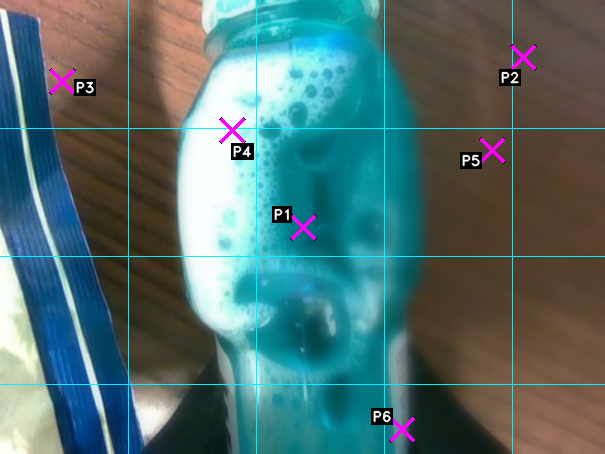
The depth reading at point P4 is 0.07 metres.
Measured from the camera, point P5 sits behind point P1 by 0.05 metres.
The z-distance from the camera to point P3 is 0.12 metres.
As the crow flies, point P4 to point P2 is 0.09 metres.
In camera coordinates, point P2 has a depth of 0.11 metres.
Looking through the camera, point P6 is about 0.07 metres away.
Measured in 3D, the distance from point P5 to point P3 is 0.12 metres.
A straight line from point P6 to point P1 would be 0.04 metres long.
